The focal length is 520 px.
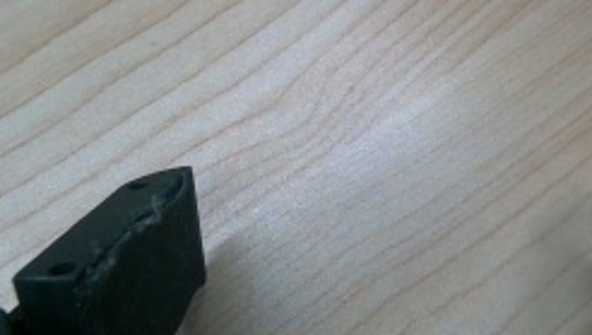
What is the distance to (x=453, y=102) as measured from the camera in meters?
0.12

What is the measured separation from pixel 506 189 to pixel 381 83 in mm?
37

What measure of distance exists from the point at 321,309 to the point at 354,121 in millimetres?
42

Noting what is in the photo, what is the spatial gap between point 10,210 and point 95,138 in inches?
0.87

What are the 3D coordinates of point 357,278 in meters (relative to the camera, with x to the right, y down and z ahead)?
(0.012, 0.021, 0.099)

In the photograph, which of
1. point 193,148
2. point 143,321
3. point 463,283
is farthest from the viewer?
point 193,148

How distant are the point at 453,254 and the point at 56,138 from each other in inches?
3.49

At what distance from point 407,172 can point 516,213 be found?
24 millimetres

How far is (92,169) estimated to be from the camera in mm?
118

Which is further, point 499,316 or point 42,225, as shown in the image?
point 42,225

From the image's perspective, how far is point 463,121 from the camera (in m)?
0.11

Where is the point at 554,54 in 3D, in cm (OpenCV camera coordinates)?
(6.1, -2.7, 11.9)

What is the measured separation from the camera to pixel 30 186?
0.12 meters

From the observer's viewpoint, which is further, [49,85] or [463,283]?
[49,85]

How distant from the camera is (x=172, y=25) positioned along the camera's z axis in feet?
0.44

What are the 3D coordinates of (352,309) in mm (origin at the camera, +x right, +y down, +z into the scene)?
(11, 27, 97)

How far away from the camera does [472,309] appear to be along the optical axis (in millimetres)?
93

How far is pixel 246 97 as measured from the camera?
122 millimetres

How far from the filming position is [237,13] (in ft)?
0.44

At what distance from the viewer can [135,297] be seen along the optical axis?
0.241ft

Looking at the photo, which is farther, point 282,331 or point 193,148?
point 193,148

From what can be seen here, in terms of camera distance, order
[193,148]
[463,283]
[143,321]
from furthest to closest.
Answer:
[193,148] → [463,283] → [143,321]

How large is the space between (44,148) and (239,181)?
0.144ft
